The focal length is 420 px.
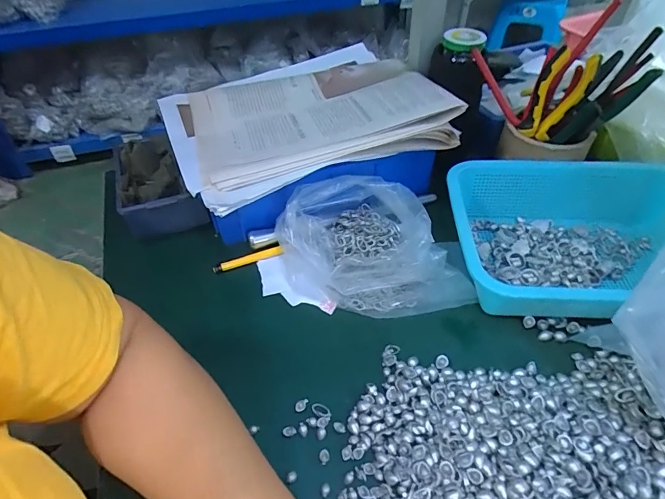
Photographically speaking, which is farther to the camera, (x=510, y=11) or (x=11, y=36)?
(x=11, y=36)

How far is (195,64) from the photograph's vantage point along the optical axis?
2.370m

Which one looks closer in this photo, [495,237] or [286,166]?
[286,166]

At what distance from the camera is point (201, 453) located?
254 mm

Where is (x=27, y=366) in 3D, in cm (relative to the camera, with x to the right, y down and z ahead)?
(-15.2, 5.8, 20.9)

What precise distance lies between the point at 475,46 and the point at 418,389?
361mm

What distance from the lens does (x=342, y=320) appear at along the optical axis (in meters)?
0.419

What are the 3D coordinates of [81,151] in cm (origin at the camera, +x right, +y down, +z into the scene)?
(-137.7, -53.6, 229.2)

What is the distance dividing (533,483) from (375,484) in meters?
0.110

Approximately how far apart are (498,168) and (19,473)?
0.462 metres

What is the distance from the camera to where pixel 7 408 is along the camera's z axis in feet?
0.711

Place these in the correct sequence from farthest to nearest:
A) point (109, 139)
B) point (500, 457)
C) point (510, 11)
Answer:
point (109, 139)
point (510, 11)
point (500, 457)

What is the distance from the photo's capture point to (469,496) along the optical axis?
0.299 m

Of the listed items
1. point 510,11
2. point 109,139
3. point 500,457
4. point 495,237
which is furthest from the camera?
point 109,139

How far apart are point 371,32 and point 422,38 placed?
138.1 centimetres

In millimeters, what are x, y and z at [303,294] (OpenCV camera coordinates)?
(-30, 47, 437)

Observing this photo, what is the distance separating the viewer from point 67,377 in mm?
229

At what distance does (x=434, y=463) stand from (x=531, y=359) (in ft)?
0.449

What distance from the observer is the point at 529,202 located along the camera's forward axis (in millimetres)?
479

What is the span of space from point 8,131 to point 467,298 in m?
2.598

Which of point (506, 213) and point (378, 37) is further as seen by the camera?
point (378, 37)

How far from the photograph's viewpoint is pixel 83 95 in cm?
232.8

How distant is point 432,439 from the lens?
0.325m
